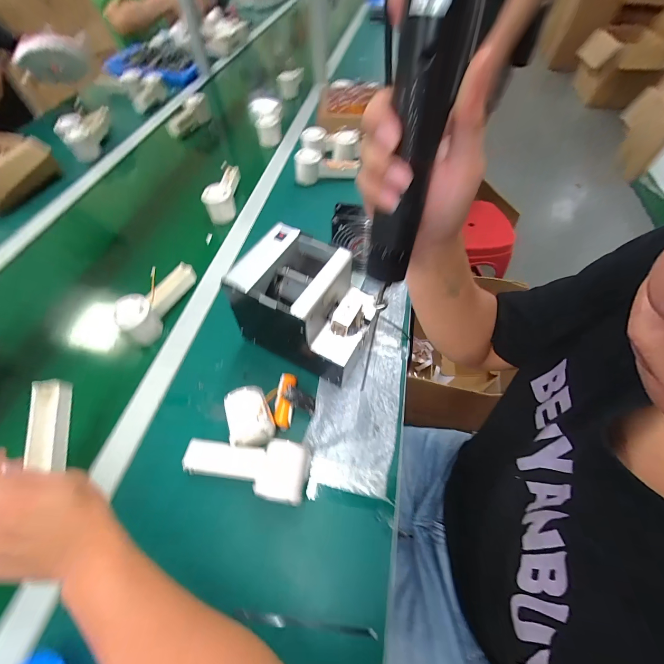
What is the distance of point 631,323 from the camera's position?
0.088m

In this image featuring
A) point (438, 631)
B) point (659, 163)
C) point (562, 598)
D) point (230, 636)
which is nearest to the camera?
point (562, 598)

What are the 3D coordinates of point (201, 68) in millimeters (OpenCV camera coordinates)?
(-485, -982, 1127)

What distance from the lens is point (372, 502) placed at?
1.240 feet

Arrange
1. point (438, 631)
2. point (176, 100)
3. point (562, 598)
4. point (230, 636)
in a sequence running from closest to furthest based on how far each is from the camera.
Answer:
point (562, 598), point (230, 636), point (438, 631), point (176, 100)

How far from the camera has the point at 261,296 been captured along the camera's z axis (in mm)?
367

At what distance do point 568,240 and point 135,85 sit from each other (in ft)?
7.352

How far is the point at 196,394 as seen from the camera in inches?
17.56

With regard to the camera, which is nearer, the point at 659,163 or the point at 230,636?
the point at 230,636

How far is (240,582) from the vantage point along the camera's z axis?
1.115ft

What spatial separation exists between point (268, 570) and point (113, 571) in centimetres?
17.0

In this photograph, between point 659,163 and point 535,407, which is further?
point 659,163

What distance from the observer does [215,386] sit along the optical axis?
459 millimetres

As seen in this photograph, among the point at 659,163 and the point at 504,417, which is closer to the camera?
the point at 504,417

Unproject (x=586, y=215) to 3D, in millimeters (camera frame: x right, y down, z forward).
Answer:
(1490, -684, 1771)

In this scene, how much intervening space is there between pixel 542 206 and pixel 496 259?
1104 millimetres

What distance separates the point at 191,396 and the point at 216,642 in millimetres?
282

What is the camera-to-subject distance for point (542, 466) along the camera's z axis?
277 millimetres

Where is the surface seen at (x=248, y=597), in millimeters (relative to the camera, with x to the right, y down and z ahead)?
(-92, 292, 332)

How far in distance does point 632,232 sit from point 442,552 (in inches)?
88.47

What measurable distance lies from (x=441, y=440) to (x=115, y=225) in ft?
6.091

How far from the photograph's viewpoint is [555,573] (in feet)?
0.701

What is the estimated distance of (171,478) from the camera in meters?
0.392
